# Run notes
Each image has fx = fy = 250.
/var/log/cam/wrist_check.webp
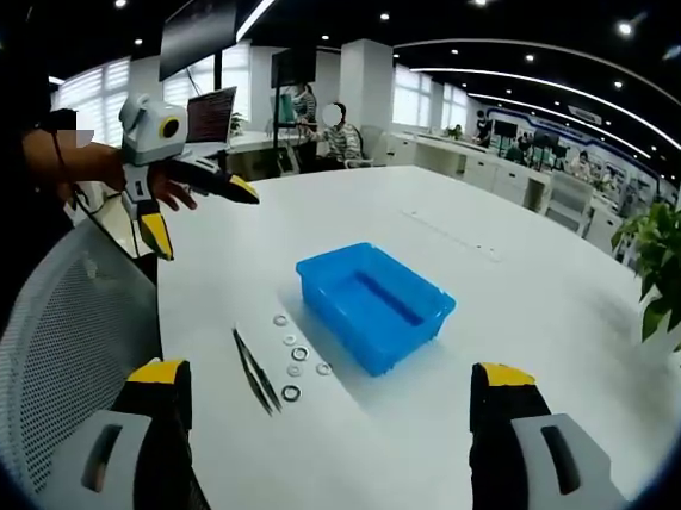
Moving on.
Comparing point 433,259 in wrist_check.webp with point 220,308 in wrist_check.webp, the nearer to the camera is point 220,308 in wrist_check.webp.
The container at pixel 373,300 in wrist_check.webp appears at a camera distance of 34 cm.
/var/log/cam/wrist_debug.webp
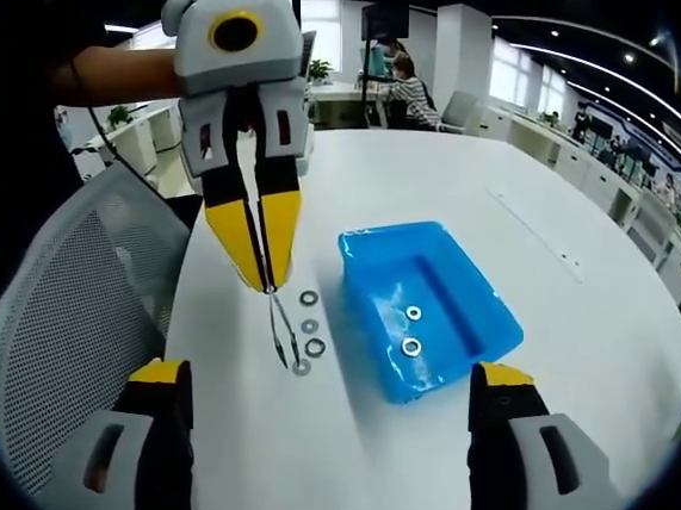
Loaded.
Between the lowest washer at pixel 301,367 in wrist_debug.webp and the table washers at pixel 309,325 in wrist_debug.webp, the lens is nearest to the lowest washer.
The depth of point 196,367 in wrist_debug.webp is 19 cm.
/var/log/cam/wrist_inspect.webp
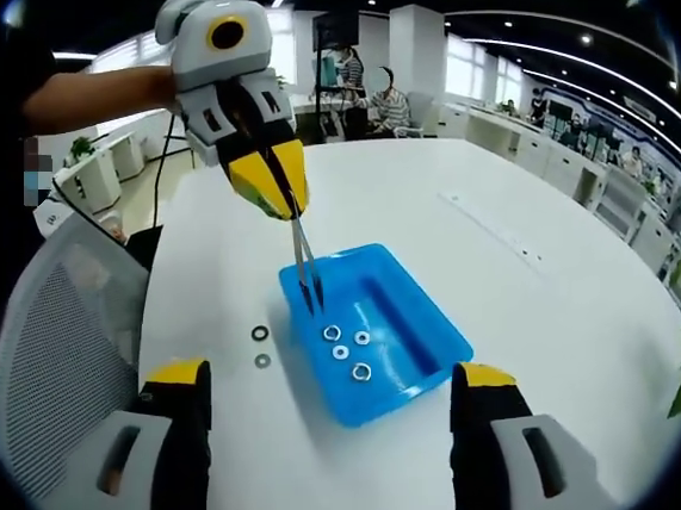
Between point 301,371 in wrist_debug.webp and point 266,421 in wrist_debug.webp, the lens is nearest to point 266,421 in wrist_debug.webp.
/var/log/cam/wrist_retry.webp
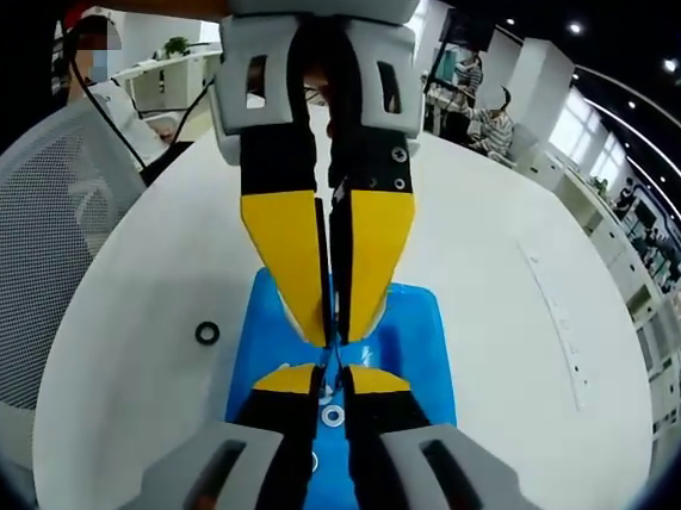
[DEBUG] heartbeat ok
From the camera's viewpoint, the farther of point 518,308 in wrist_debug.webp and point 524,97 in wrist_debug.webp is point 524,97 in wrist_debug.webp.
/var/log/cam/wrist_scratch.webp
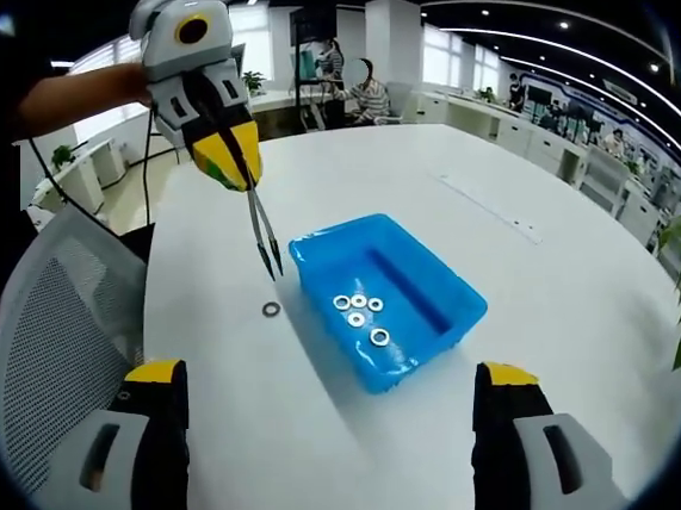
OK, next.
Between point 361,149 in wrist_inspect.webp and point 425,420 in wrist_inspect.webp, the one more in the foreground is point 425,420 in wrist_inspect.webp.
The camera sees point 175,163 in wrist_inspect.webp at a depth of 306 cm.
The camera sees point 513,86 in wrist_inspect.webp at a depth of 381 cm.
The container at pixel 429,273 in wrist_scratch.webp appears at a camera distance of 24 cm.
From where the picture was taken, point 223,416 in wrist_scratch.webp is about 16 cm away.
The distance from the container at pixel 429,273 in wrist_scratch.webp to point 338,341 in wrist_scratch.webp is 11 cm.
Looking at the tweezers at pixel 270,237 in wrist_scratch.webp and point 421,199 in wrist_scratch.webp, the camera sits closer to the tweezers at pixel 270,237 in wrist_scratch.webp.
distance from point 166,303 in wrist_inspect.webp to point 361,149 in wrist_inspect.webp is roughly 70 cm
